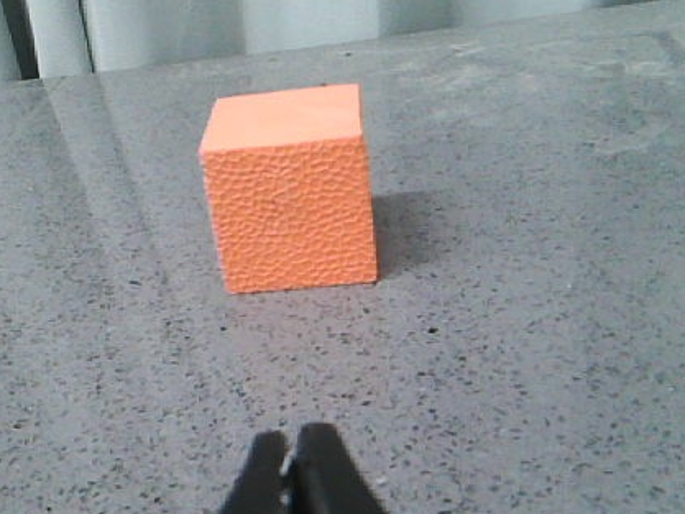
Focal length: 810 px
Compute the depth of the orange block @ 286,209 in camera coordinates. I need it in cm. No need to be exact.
around 29 centimetres

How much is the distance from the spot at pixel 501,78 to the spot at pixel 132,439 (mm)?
around 365 millimetres

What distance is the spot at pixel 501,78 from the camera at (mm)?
around 520 millimetres

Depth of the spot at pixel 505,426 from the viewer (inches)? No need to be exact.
around 9 inches

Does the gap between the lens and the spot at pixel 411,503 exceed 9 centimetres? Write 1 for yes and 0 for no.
1

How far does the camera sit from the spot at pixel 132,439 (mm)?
around 240 millimetres

